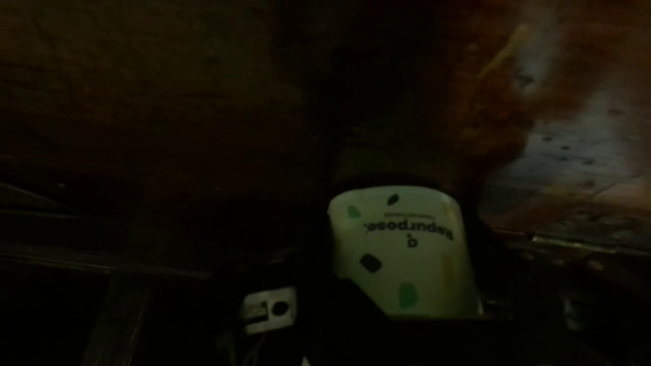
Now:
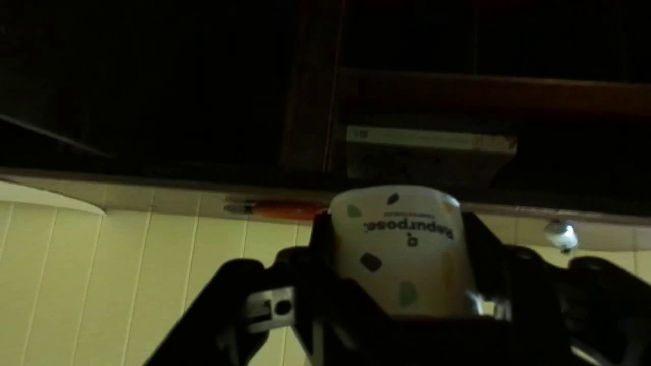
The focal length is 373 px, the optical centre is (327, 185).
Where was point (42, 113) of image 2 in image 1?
out of view
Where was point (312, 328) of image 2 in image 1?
on the gripper
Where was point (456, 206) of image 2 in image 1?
on the gripper
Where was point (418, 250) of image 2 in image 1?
moved
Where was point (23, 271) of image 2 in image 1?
out of view
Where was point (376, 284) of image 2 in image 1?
moved
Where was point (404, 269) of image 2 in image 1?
moved
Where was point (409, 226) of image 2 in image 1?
moved
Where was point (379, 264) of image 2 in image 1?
moved
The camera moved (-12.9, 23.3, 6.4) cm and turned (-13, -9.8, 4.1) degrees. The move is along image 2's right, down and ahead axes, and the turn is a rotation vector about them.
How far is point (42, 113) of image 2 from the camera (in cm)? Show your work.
In image 1: out of view, so can't triangulate
Depth by eye ≈ 26.2 cm
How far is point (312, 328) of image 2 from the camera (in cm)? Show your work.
In image 1: it moves with the camera, so can't triangulate
Depth by eye ≈ 10.7 cm
